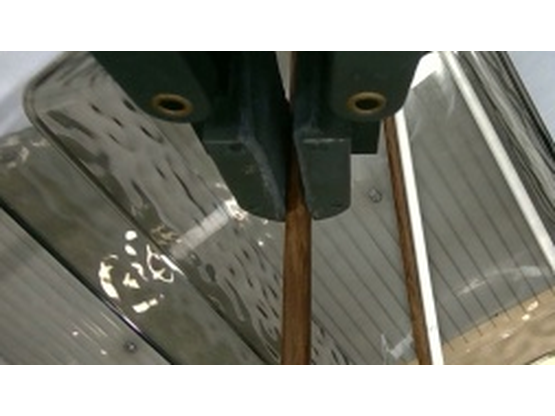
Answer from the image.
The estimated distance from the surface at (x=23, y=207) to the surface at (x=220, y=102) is 6.3 inches.
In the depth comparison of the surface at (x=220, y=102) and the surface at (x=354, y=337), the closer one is the surface at (x=220, y=102).
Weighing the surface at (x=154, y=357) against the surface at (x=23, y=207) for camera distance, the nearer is the surface at (x=23, y=207).
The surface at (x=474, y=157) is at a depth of 9.6 inches.
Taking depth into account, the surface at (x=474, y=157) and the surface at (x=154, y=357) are 9.2 inches apart.
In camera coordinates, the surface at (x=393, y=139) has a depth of 9.4 inches.
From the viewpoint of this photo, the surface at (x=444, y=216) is 10.1 inches away.
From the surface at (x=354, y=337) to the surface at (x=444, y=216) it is 3.8 inches.
